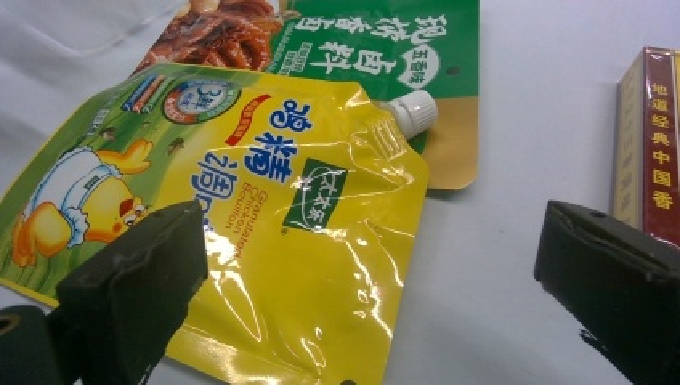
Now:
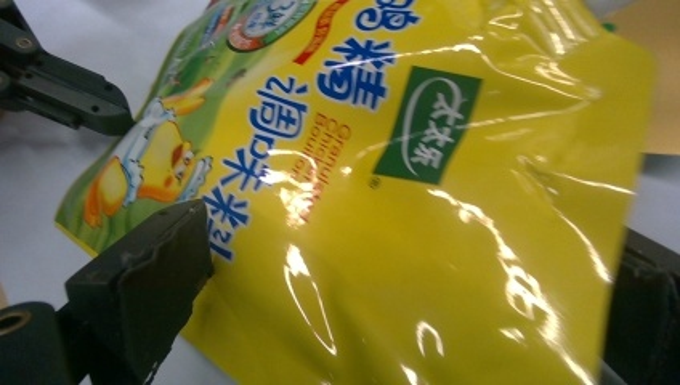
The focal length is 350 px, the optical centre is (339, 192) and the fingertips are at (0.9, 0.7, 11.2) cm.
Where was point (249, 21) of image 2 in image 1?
[182, 99]
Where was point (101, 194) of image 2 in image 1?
[35, 236]
